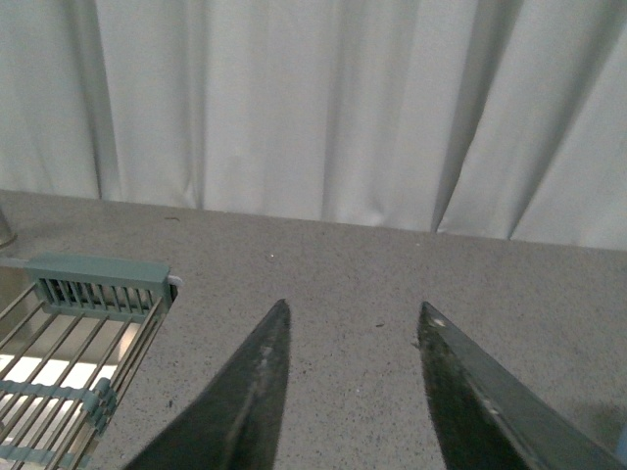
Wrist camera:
1. What's the depth to pixel (482, 74)? (in centimeters) Just the number.
53.9
2. What's the depth to pixel (78, 304)? (in centimeters) Just the number.
48.5
3. Please report how much more distance separates the camera from pixel (185, 211) than from pixel (133, 313). (in centimeters) Just the number.
18.2
